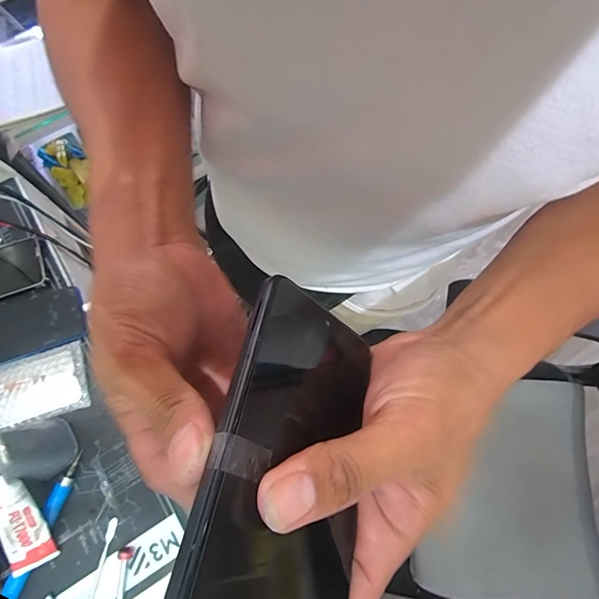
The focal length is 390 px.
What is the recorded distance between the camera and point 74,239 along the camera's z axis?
666 mm

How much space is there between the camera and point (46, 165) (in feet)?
3.543

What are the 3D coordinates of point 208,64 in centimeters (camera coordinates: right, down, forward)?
(-4.4, -11.3, 19.0)

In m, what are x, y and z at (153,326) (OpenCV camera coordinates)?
(-0.064, 0.012, 0.171)

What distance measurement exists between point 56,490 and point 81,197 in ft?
2.786

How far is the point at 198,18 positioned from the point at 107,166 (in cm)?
10.1

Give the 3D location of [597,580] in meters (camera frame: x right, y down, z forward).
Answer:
(0.478, 0.452, 0.636)

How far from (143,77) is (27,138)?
76.0cm

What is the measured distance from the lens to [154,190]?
0.228 m

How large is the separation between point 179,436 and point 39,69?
1070 millimetres

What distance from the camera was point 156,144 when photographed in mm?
241

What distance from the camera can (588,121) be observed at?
148mm

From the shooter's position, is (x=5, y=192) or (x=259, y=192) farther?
(x=5, y=192)

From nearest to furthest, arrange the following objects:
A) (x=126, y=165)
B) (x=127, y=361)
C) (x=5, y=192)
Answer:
(x=127, y=361), (x=126, y=165), (x=5, y=192)

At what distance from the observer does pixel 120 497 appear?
0.472 meters

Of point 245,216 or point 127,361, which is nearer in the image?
point 127,361

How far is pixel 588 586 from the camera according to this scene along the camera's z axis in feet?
2.062

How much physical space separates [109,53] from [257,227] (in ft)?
0.497

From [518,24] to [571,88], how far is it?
3.1 centimetres

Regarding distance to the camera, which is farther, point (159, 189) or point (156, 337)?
point (159, 189)

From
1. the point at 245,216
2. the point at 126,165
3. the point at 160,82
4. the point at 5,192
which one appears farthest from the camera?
the point at 5,192

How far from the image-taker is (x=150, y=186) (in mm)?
229

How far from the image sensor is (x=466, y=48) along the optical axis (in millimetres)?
136
